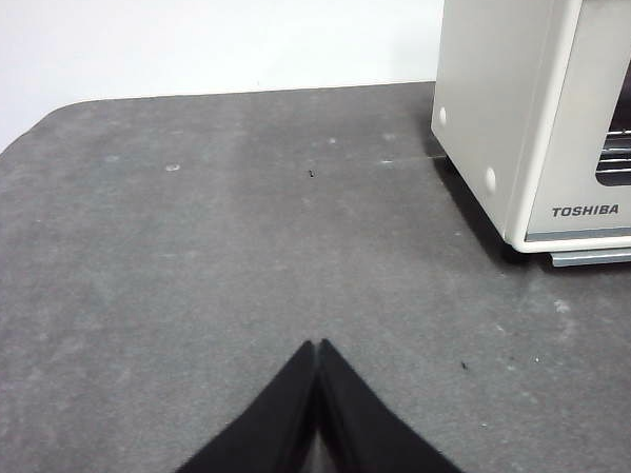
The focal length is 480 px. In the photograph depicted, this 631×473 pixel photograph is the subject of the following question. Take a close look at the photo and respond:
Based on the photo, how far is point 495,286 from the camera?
0.319m

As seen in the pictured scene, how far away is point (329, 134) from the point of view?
0.562 metres

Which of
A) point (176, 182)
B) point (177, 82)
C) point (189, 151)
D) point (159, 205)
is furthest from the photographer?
point (177, 82)

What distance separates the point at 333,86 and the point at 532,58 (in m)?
0.481

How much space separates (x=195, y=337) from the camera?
0.291 metres

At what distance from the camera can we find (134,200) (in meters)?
0.444

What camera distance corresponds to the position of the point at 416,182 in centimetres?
44.8

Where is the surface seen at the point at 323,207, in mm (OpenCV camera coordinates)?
(7, -26, 419)

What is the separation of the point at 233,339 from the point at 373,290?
0.320 ft

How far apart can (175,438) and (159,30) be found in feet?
1.923

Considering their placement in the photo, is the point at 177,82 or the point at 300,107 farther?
the point at 177,82

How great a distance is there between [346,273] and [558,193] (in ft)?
0.471

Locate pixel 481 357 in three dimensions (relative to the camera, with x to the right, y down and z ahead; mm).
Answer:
(93, 68, 269)

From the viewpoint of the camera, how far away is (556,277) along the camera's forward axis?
0.324 meters

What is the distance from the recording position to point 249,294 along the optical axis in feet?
1.060

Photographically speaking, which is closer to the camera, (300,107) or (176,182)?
(176,182)

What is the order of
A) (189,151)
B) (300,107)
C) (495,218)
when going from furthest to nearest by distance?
(300,107), (189,151), (495,218)

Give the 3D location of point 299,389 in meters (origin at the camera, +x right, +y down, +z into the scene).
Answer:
(-0.003, 0.030, 0.094)

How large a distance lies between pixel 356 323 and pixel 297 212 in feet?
0.476

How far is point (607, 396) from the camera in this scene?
24.3 centimetres

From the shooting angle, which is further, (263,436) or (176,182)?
(176,182)

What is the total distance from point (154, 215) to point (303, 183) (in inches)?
5.48

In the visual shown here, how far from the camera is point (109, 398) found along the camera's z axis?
257 mm
